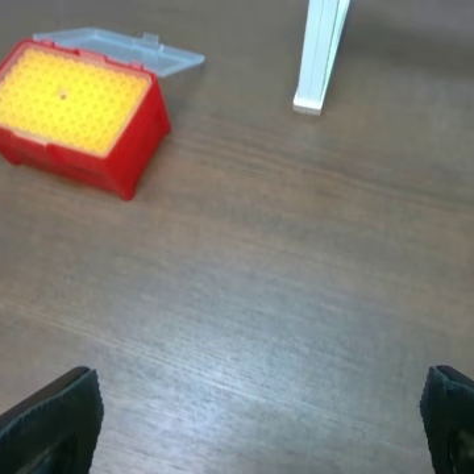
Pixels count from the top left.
How should I move, left or right, to get my gripper in line with the stand @ (323, 59)? -> Right, I think.
need to line the fingers up with the tip box @ (74, 117), which way, left or right? -> Left for the tip box @ (74, 117).
Camera distance of the stand @ (323, 59)? -> Estimated at 339 mm.
In the camera on the hand, the tip box @ (74, 117) is how much up or down from the gripper center line? -> Moving 7 mm up aligns it.
